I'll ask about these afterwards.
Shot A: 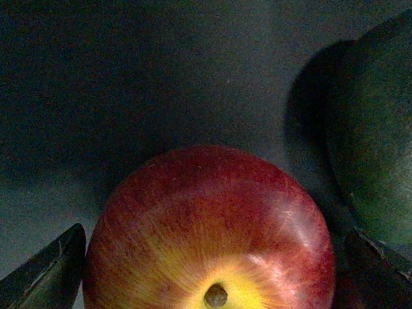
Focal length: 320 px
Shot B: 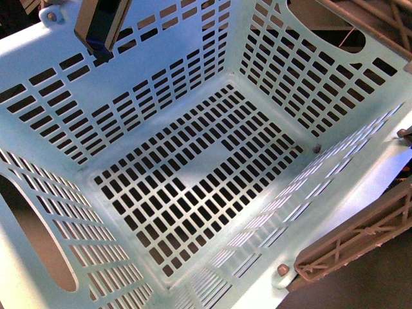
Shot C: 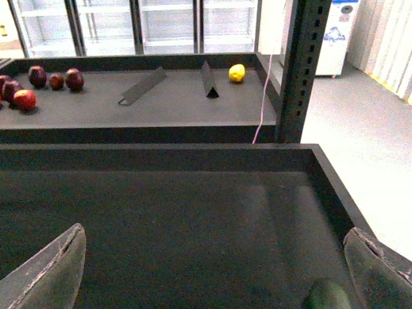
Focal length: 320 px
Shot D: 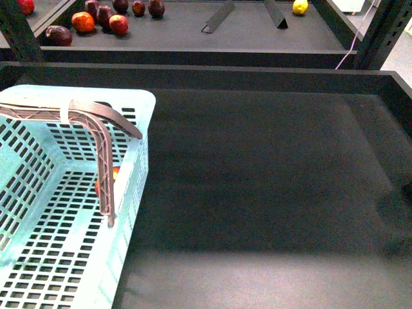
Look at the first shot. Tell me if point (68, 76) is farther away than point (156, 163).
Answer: Yes.
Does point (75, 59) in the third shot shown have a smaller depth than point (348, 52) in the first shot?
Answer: No.
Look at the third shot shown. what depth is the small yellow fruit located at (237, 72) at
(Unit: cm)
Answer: 131.5
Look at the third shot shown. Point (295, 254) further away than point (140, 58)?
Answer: No.
